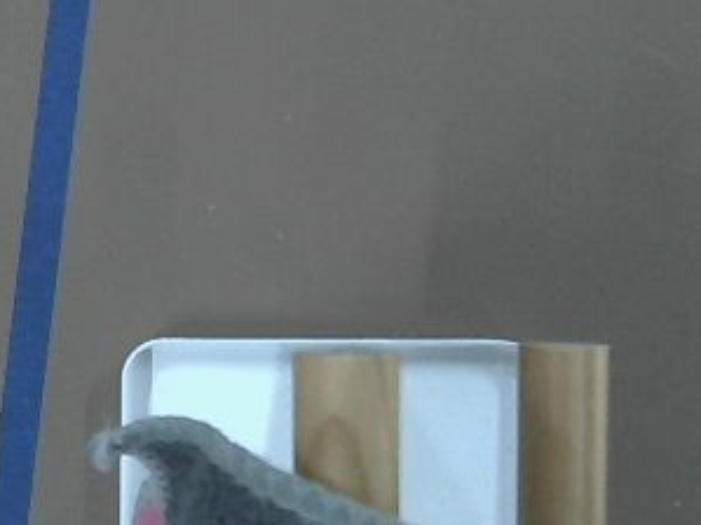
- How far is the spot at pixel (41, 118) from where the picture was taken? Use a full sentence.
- The depth at the spot at pixel (41, 118) is 0.272 meters.
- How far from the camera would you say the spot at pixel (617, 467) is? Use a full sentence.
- By my estimate, the spot at pixel (617, 467) is 0.291 meters from the camera.
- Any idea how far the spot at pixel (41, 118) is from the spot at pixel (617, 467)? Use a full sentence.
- As the crow flies, the spot at pixel (41, 118) to the spot at pixel (617, 467) is 0.174 meters.
